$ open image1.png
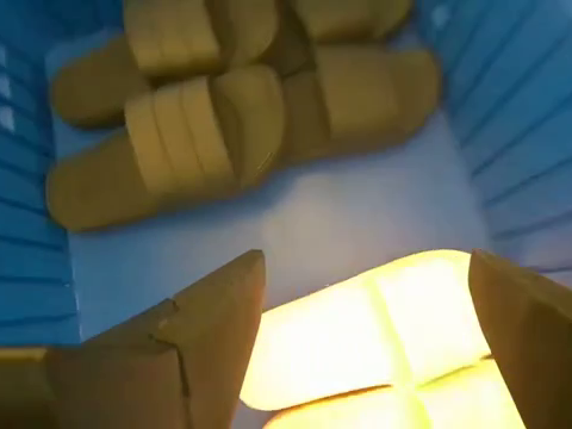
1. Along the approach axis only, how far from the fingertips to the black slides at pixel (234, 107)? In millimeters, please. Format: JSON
{"estimate_mm": 234}
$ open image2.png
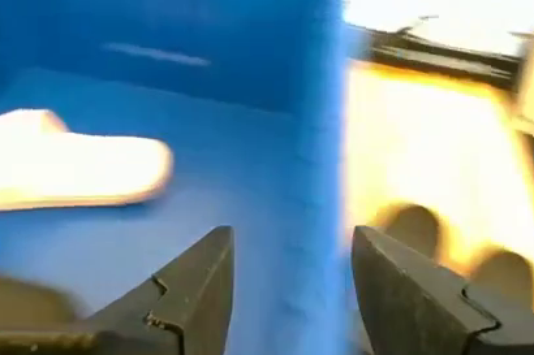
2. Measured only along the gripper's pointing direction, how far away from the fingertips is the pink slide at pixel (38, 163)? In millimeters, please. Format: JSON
{"estimate_mm": 309}
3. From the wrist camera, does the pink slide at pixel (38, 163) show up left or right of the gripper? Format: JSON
{"estimate": "left"}
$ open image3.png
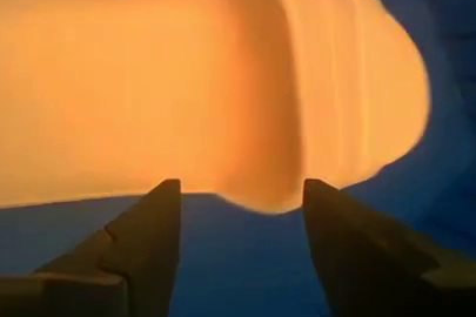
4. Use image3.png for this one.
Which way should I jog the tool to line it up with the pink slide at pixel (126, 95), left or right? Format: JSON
{"estimate": "left"}
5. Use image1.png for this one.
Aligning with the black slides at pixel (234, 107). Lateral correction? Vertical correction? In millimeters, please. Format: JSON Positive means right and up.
{"right_mm": -89, "up_mm": 26}
